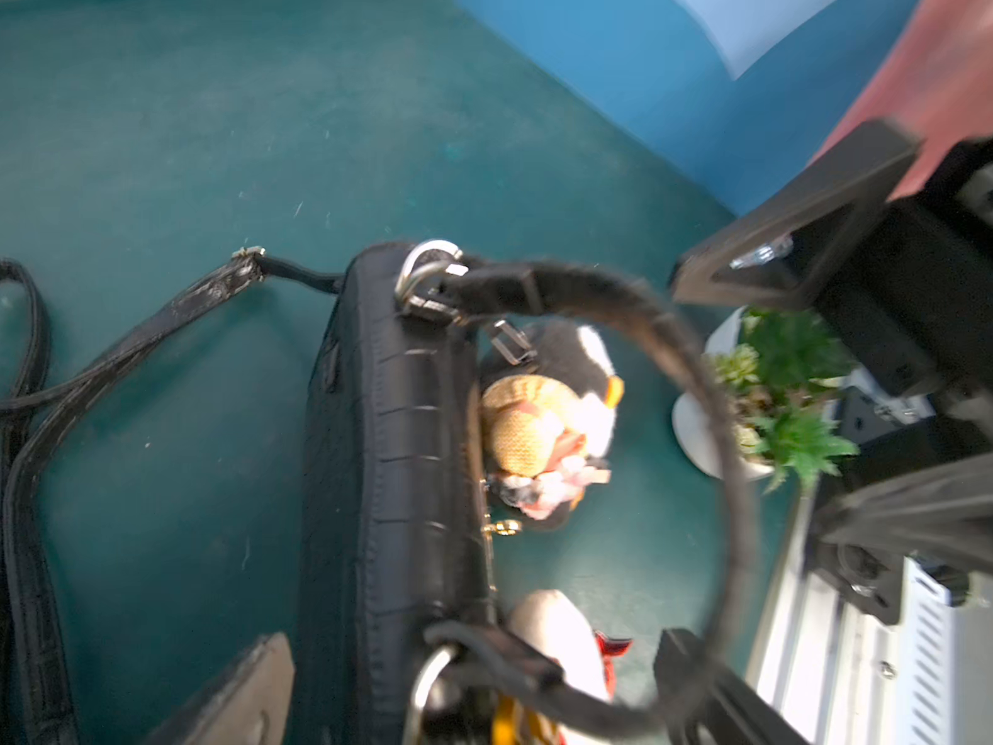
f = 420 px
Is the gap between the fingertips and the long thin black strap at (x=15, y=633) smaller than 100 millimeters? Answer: no
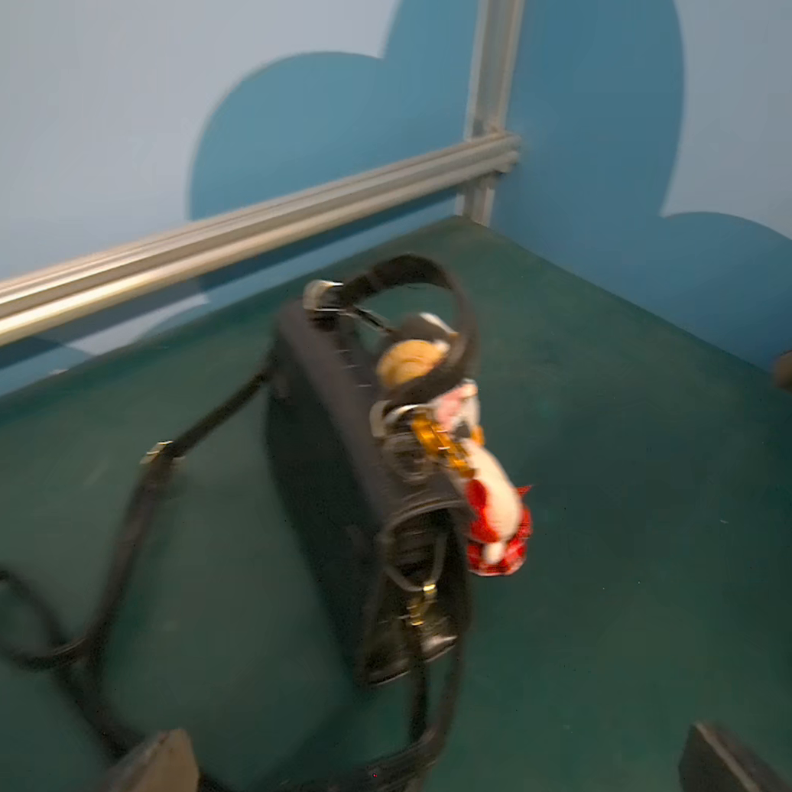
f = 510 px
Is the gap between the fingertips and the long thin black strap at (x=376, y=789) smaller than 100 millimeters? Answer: no
